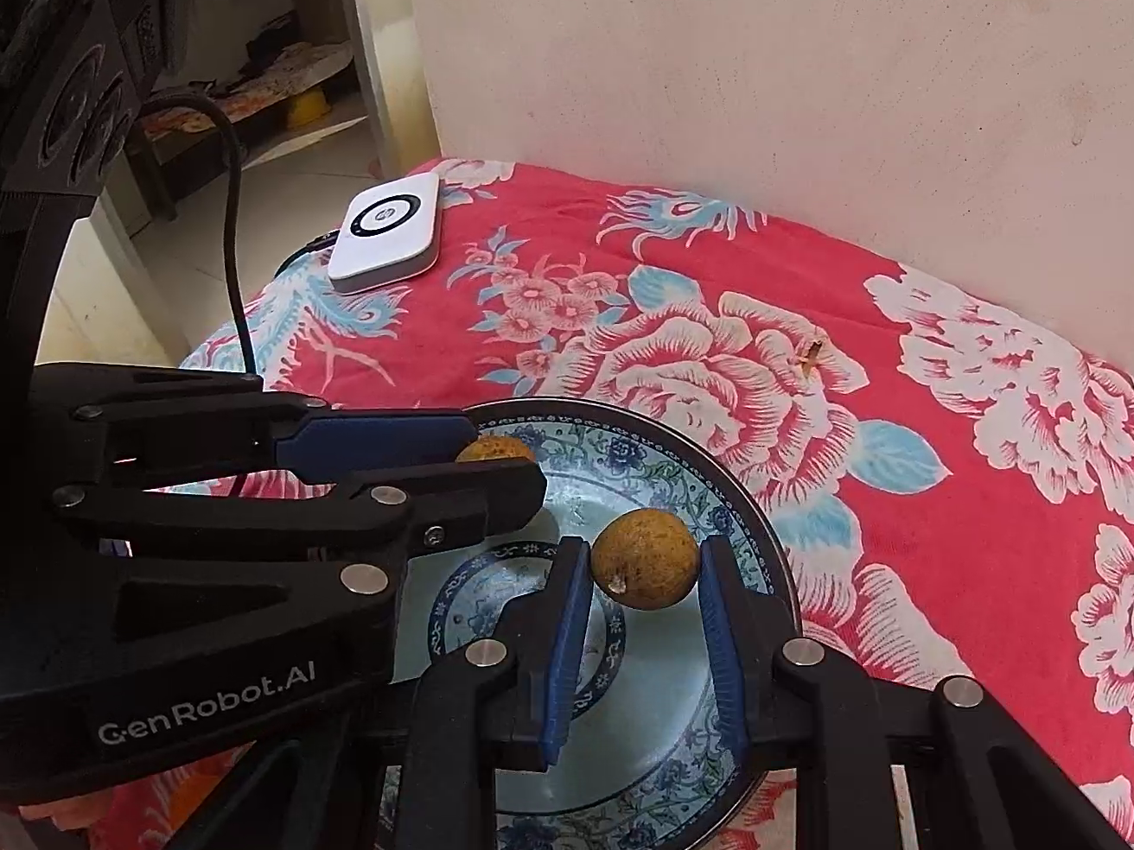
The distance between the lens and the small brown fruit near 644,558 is 0.110 m.
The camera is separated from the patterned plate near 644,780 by 0.111 m.
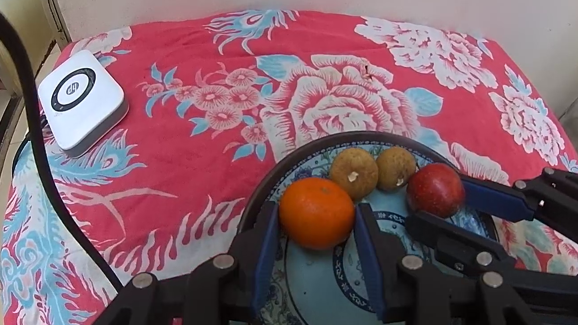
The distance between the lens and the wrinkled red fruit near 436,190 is 0.129 m.
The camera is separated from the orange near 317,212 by 0.109 m.
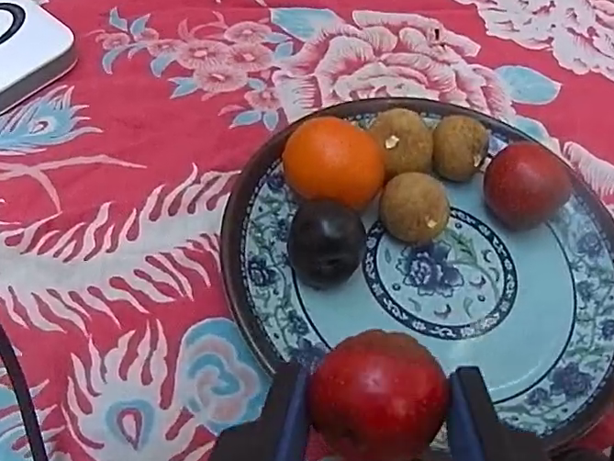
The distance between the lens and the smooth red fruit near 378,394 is 0.107 m.
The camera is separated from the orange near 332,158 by 0.177 m.
